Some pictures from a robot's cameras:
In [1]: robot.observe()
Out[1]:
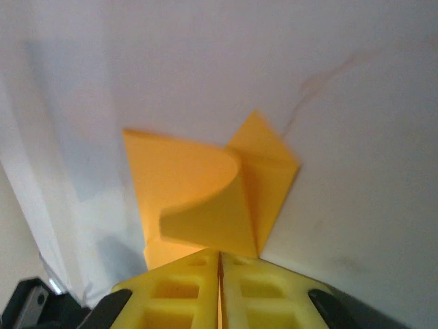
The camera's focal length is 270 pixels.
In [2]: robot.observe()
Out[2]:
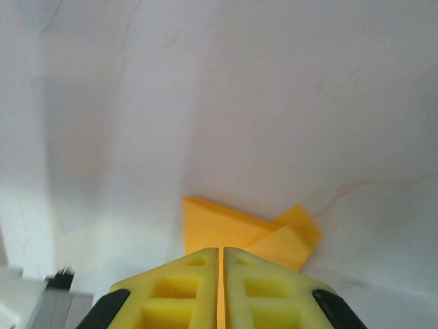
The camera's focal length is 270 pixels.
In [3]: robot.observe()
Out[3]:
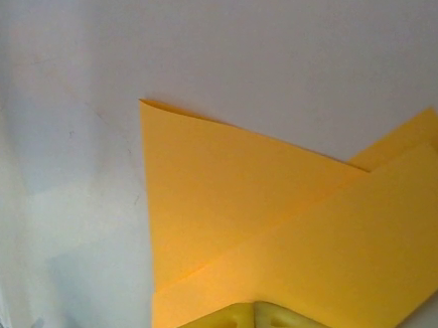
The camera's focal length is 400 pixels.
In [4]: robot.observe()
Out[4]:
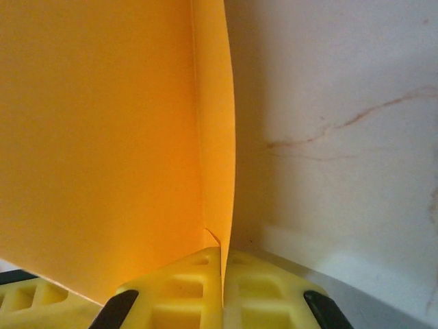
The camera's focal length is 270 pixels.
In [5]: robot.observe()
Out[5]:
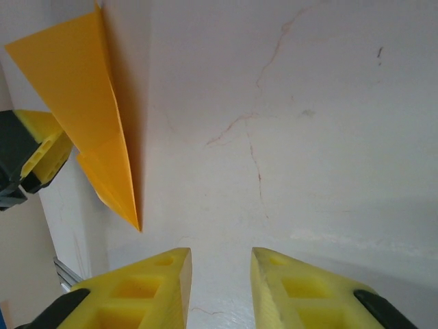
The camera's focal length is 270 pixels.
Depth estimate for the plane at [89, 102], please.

Close to 23 cm.

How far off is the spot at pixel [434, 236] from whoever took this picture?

10 cm, roughly.

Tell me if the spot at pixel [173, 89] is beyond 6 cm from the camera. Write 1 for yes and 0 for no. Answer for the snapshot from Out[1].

1

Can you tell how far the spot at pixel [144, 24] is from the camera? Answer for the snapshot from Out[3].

Roughly 10 cm.

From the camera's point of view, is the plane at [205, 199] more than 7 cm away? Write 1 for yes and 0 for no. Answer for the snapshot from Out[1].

1

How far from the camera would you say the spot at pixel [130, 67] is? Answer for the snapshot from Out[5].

Around 22 cm.

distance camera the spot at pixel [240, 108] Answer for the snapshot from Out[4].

The depth is 7 cm.

